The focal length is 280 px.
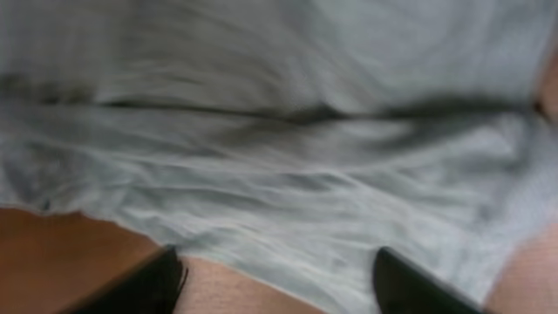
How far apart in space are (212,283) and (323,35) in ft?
0.694

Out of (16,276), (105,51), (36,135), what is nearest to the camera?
(105,51)

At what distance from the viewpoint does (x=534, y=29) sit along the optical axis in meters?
0.121

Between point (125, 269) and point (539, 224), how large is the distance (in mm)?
325

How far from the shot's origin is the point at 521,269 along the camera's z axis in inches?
6.00

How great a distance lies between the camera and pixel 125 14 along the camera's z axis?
188mm

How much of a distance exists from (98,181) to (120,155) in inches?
1.76

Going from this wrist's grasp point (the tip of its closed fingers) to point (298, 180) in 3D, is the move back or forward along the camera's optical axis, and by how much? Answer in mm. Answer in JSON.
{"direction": "forward", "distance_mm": 85}

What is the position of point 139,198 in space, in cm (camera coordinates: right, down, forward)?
(-11.0, 3.4, 22.7)

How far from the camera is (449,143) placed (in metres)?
0.144

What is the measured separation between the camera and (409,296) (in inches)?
2.77

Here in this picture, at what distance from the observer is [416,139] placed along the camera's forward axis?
14.7 centimetres

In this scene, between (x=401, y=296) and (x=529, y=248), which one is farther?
(x=529, y=248)

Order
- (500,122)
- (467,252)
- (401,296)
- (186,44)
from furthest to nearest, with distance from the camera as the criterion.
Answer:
(186,44) > (467,252) > (500,122) > (401,296)

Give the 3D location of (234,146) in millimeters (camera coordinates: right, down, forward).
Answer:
(-28, -6, 188)

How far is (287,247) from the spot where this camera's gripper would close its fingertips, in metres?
0.107

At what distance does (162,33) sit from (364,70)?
0.428 ft

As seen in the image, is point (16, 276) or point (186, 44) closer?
point (186, 44)

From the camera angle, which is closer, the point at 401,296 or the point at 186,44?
the point at 401,296

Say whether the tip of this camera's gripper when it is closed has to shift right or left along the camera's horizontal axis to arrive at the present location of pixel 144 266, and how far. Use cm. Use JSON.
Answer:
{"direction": "left", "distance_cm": 3.5}

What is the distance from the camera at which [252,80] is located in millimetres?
173

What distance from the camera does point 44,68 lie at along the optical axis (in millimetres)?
232

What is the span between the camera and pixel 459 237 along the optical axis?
15.3cm

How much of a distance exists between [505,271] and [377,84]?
0.126m

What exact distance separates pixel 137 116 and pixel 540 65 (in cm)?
23.8

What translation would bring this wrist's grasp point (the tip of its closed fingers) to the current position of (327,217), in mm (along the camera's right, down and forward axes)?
(32, 4, 84)

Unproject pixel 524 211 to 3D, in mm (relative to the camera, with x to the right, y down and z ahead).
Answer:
(124, 28, 140)
